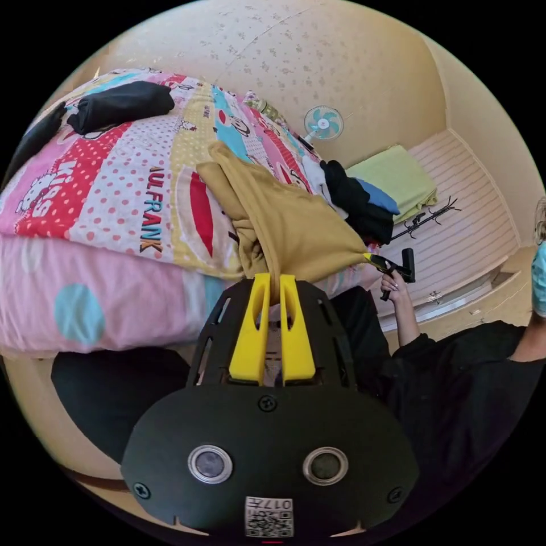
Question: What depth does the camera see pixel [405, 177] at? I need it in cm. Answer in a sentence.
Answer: From where the picture was taken, pixel [405, 177] is about 145.8cm away.

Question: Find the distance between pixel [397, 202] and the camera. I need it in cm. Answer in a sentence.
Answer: From where the picture was taken, pixel [397, 202] is about 156.6cm away.

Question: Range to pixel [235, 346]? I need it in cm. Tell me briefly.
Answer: The camera depth at pixel [235, 346] is 7.2cm.

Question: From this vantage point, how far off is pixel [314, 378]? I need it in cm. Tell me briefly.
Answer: The camera sees pixel [314, 378] at a depth of 6.1cm.

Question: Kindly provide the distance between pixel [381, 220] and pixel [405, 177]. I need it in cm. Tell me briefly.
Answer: Measured in 3D, the distance from pixel [381, 220] to pixel [405, 177] is 174.5cm.

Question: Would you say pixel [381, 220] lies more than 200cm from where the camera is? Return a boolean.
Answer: False

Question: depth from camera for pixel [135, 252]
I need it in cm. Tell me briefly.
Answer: Looking through the camera, pixel [135, 252] is about 12.0cm away.

